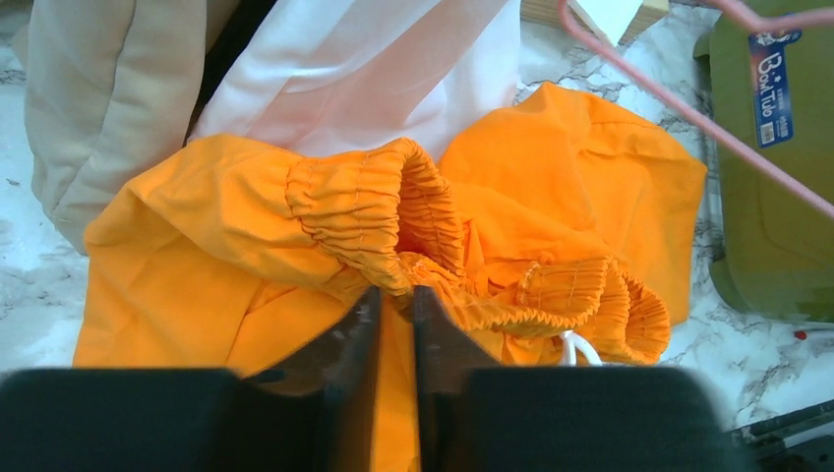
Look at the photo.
For the white drawstring near column 571, row 341 to get to the white fabric near column 320, row 103, it must be dragged across the image to the left.
The white drawstring near column 571, row 341 is the target; the vertical direction the white fabric near column 320, row 103 needs to travel in the image is down.
